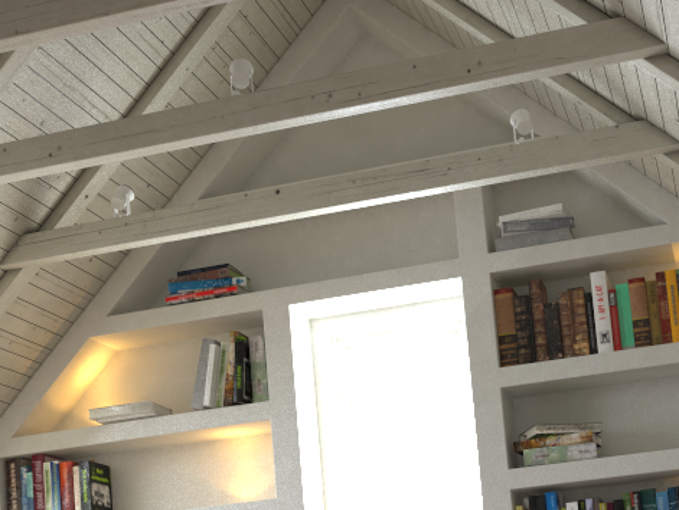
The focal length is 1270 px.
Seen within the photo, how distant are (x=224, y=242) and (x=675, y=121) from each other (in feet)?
6.17

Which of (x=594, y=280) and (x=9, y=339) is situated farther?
(x=9, y=339)

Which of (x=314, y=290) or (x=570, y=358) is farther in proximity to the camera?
(x=314, y=290)

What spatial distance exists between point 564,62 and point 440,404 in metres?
1.72

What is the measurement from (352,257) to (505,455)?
977 millimetres

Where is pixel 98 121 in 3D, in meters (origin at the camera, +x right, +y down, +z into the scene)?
(-0.73, -0.39, 4.11)

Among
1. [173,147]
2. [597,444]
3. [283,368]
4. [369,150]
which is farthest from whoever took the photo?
[369,150]

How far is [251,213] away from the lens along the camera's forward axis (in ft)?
12.8

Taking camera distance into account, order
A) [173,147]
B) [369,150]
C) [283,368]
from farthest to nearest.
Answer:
[369,150] > [283,368] > [173,147]

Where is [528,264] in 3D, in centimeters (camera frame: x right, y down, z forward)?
(61, 3, 414)

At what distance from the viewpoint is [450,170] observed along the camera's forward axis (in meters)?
3.73

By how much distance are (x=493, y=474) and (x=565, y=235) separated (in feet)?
2.65

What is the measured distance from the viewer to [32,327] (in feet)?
14.6

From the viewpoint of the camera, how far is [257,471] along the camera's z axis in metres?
4.45

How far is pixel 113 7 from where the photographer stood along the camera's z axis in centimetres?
275

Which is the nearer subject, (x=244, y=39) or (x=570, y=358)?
(x=570, y=358)

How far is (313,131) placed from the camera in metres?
4.75

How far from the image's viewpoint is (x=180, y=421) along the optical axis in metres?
4.37

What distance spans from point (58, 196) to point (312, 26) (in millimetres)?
1093

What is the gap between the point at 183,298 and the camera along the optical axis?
14.7 feet

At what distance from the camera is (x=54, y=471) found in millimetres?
4494

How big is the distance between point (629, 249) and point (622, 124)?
0.57 metres

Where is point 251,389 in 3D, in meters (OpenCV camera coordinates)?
(-0.30, 0.46, 4.40)
